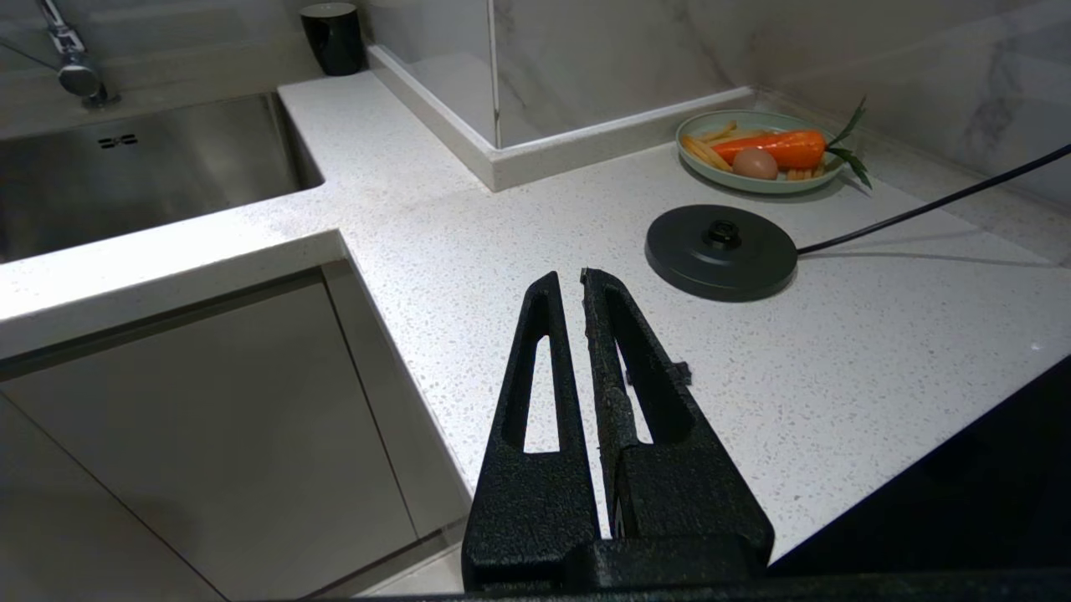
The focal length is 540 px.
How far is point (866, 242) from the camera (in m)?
0.531
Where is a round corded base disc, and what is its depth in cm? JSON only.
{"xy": [720, 252], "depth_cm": 49.4}
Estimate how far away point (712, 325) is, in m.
0.447
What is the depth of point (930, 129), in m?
0.584
